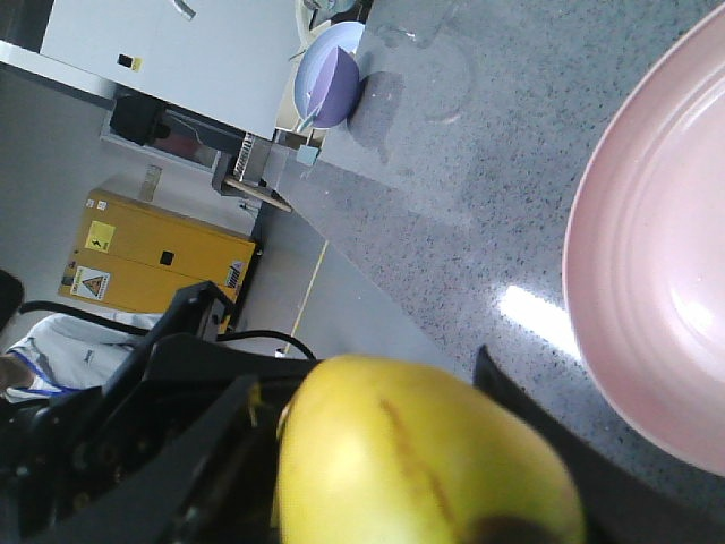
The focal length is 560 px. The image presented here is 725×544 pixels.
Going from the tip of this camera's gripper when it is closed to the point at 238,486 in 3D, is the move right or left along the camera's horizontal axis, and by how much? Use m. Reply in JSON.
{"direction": "left", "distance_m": 0.019}

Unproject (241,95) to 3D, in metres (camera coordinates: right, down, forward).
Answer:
(-0.359, -0.500, 1.717)

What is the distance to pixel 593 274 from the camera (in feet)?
0.926

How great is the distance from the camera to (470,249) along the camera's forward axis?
16.58 inches

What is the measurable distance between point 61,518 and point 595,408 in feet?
0.746

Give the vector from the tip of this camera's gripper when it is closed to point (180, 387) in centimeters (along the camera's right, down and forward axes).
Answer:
(-6.4, 1.2, 7.6)

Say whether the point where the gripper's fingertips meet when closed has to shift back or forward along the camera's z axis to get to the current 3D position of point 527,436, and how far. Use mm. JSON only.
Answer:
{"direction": "back", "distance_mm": 41}

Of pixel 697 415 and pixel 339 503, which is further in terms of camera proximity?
pixel 697 415

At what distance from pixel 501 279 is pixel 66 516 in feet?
0.930

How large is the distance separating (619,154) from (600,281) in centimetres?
6.6

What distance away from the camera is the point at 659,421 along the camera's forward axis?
22.6 centimetres

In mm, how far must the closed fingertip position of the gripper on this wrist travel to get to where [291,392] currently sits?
72

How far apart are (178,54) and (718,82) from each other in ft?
5.331

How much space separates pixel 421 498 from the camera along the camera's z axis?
63 mm

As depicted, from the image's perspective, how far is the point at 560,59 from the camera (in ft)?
1.282

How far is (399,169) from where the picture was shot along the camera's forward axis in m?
0.606

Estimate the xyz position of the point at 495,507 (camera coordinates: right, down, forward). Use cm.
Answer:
(1.6, 2.9, 6.6)

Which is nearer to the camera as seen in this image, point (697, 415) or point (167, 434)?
point (167, 434)

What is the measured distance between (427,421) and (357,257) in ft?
1.873

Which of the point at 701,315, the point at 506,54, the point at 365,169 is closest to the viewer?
the point at 701,315

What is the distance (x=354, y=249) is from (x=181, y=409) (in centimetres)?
47.0

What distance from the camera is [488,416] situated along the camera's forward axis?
0.248ft

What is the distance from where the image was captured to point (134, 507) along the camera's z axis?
66mm

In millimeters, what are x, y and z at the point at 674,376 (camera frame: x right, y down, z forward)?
(132, 49, 236)

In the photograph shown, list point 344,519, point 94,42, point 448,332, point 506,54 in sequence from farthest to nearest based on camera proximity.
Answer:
1. point 94,42
2. point 506,54
3. point 448,332
4. point 344,519

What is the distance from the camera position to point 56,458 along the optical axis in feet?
0.572
